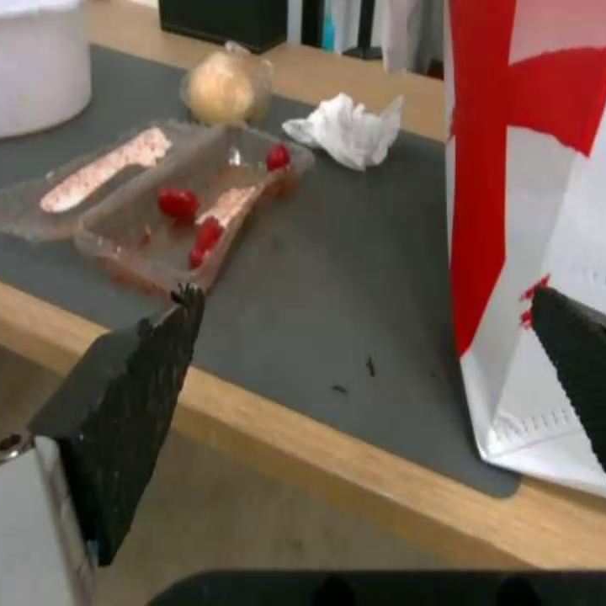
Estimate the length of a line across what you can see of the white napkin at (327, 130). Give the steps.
Physical size ≈ 13.4 cm
Opposite edges: (283, 129), (396, 134)
Apparent size = sqrt((396 - 283)^2 + (134 - 129)^2) = 113 px
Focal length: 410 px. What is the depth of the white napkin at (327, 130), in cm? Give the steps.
Depth = focal length * physical size / apparent size = 410 * 13.4 / 113 = 48.6 cm
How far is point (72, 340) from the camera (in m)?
0.27
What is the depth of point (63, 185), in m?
0.35
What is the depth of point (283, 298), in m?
0.31
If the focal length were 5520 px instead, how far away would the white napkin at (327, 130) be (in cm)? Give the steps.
Depth = focal length * physical size / apparent size = 5520 * 13.4 / 113 = 654.6 cm
